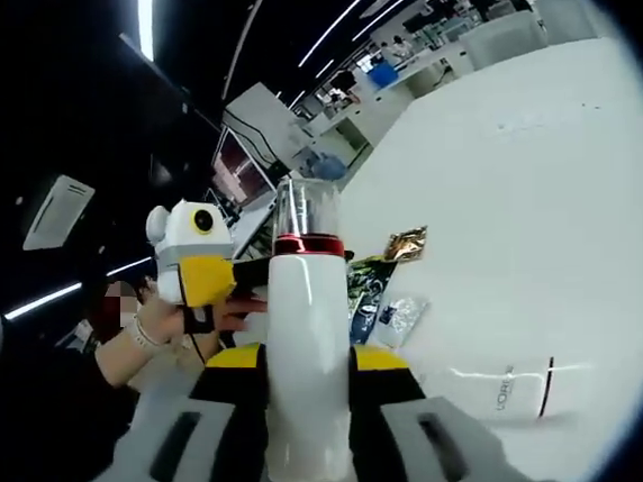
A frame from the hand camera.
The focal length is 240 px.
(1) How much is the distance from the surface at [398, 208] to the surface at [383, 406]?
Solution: The distance from the surface at [398, 208] to the surface at [383, 406] is 0.382 m.
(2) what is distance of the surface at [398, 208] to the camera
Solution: In camera coordinates, the surface at [398, 208] has a depth of 0.407 m.
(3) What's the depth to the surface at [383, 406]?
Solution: The image puts the surface at [383, 406] at a depth of 0.061 m.
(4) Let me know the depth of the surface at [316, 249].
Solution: Seen from the camera, the surface at [316, 249] lies at a depth of 0.106 m.
